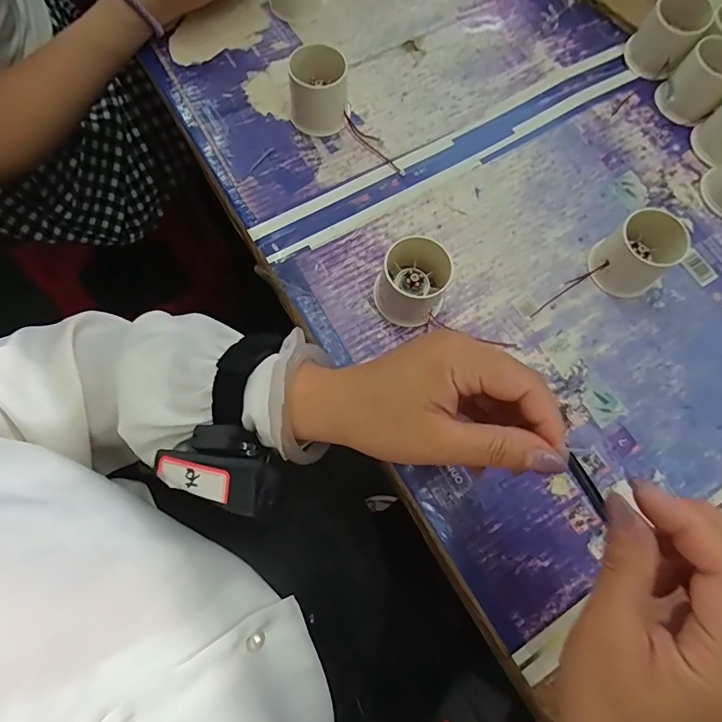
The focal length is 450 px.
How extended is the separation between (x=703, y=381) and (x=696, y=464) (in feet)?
0.223

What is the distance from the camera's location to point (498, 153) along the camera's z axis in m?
0.425

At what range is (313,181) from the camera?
16.05 inches

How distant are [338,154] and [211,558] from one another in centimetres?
34.9

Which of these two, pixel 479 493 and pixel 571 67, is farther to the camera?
pixel 571 67

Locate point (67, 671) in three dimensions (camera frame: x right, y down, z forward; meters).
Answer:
(-0.115, 0.121, 0.177)

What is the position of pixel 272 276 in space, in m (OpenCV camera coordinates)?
(-0.074, -0.071, 0.380)

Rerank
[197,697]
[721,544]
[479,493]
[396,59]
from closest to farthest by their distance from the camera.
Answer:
[721,544] → [197,697] → [479,493] → [396,59]

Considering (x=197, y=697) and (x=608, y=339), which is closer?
(x=197, y=697)

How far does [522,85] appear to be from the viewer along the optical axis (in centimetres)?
44.6

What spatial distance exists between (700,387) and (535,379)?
240 mm

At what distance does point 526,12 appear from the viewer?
48.2cm

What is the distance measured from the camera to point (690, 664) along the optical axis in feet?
0.548

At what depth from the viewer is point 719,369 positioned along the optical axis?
37.0 centimetres

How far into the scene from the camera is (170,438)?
26.9 cm

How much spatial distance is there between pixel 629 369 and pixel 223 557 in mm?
332

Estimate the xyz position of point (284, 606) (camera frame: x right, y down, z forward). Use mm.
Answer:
(-43, 138, 255)

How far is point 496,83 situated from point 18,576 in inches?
20.59

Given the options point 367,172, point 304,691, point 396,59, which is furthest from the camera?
point 396,59

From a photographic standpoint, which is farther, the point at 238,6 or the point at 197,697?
the point at 238,6

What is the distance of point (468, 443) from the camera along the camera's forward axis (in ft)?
0.714

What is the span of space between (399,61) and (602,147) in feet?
0.701

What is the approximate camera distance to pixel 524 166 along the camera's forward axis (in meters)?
0.420
